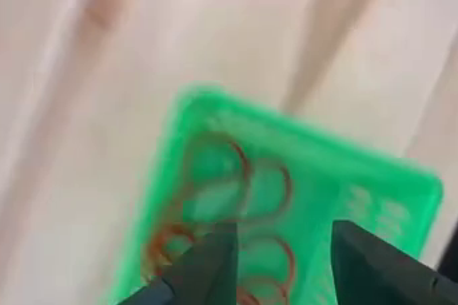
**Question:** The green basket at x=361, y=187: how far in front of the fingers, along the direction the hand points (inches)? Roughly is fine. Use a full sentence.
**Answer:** Counting only the direction the gripper points, the green basket is ahead of the jaw tips by 4 inches.

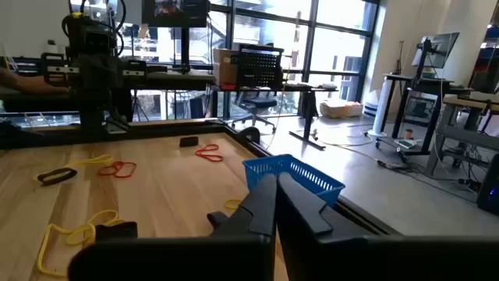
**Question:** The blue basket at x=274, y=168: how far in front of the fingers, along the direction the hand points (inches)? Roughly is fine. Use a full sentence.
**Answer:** Counting only the direction the gripper points, the blue basket is ahead of the jaw tips by 14 inches.

